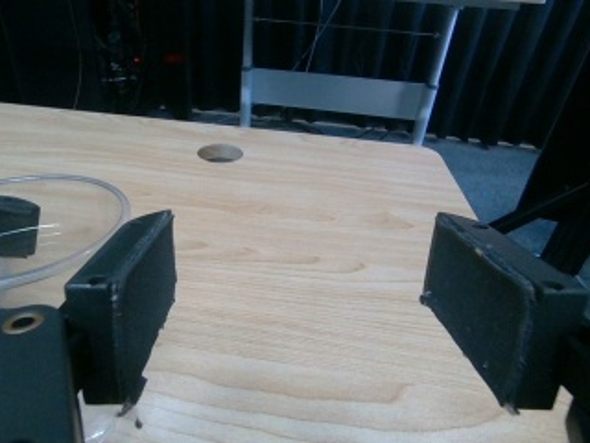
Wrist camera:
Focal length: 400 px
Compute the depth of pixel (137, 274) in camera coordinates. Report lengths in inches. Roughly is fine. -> About 3 in
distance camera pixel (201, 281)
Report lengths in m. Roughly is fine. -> About 0.26 m
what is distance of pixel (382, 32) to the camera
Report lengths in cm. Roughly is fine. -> About 198 cm
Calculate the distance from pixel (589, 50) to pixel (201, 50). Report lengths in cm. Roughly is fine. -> About 169 cm
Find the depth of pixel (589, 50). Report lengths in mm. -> About 1092 mm
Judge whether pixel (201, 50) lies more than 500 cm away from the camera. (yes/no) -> No
